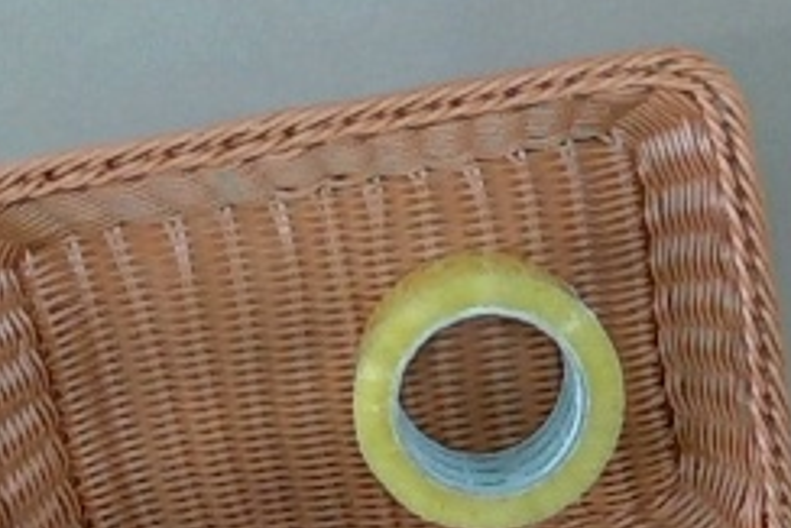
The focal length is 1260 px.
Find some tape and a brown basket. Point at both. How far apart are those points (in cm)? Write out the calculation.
Tape: at (510, 487), depth ≈ 52.0 cm
Brown basket: at (134, 322), depth ≈ 55.3 cm
Difference in the image plane ≈ 17.5 cm
Depth difference = 55.3 - 52.0 = 3.3 cm
Distance = √(difference in the image plane² + depth difference²) = √(17.5² + 3.3²) = 17.8 cm
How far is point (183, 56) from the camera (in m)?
0.535
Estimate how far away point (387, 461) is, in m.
0.513
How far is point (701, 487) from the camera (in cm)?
55.6
